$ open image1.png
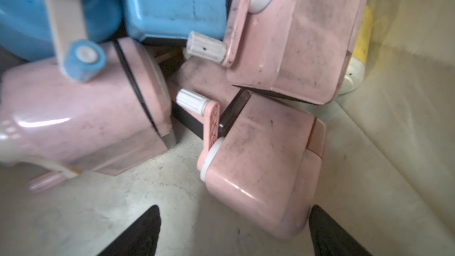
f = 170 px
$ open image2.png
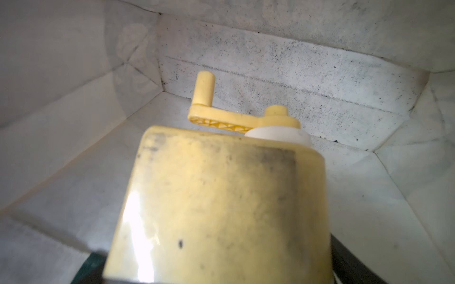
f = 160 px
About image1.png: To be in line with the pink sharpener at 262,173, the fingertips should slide 1.6 cm right.
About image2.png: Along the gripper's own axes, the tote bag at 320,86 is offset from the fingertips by 12.0 cm right, 5.1 cm up and 15.6 cm forward.
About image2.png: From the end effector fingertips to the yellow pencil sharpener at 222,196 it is 5.0 cm.
